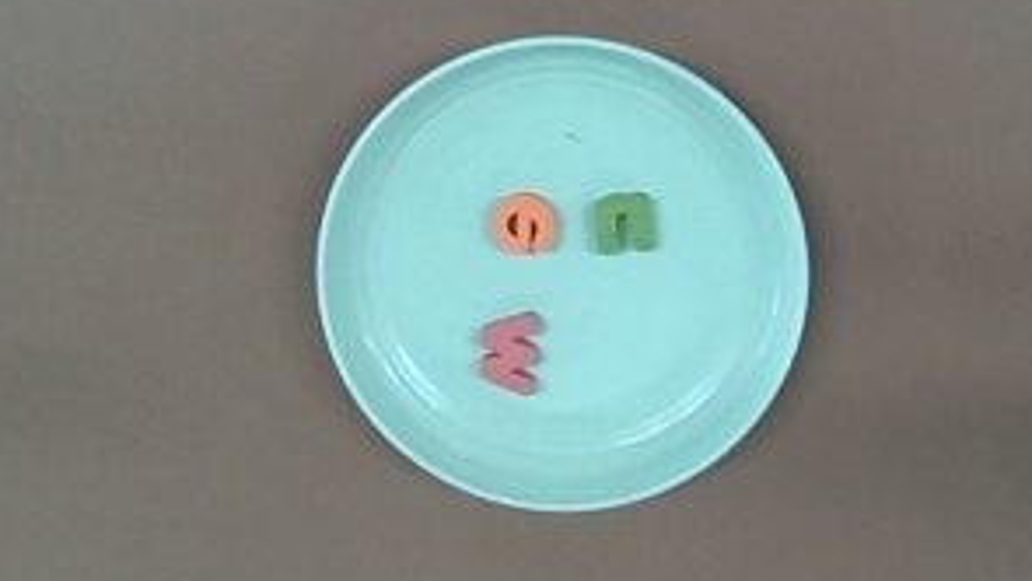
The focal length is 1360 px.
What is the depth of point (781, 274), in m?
0.55
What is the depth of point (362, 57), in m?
0.56
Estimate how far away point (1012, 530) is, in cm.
58.6
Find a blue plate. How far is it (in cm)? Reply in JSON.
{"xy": [669, 288], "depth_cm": 56.7}
